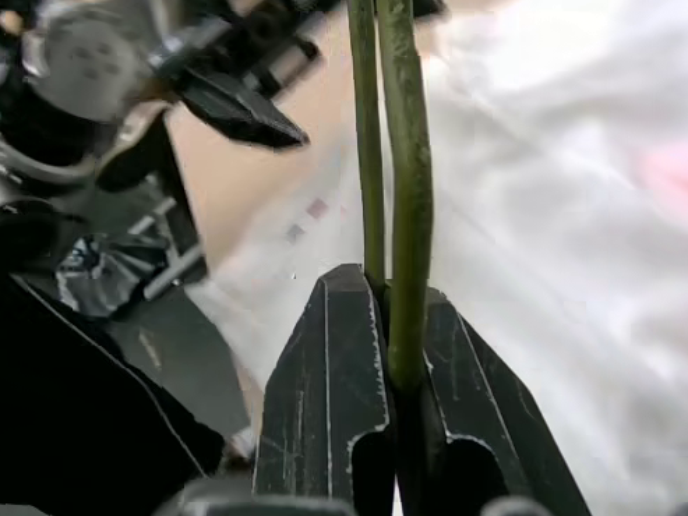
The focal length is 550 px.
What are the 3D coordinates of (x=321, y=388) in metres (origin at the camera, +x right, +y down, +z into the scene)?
(-0.003, 0.015, 0.063)

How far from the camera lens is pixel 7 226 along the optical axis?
0.306 metres

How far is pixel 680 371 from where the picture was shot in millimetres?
200

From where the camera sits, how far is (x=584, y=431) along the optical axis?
0.672ft

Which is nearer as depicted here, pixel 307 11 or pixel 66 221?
pixel 307 11

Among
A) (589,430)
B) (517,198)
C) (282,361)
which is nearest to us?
(282,361)

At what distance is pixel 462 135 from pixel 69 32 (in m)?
0.215

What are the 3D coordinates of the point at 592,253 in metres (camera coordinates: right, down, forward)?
(0.109, -0.002, 0.244)

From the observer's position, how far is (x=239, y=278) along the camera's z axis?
372 millimetres

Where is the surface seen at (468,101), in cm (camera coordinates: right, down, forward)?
(7.6, -9.6, 33.9)

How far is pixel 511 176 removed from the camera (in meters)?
0.291

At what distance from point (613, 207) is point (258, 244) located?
22.8 centimetres

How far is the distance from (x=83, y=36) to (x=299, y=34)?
0.383 ft

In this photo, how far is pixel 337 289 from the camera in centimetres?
7.9

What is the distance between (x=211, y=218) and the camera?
0.443 m

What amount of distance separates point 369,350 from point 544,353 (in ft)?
0.597

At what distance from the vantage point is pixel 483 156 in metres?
0.309

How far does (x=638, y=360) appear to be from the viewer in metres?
0.209

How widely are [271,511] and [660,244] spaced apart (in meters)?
0.231

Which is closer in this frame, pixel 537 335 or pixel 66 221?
pixel 537 335

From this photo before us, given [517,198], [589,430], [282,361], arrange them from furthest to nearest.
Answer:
[517,198] > [589,430] > [282,361]

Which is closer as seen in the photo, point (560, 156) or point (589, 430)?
point (589, 430)

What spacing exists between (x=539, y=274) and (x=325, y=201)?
0.165 m
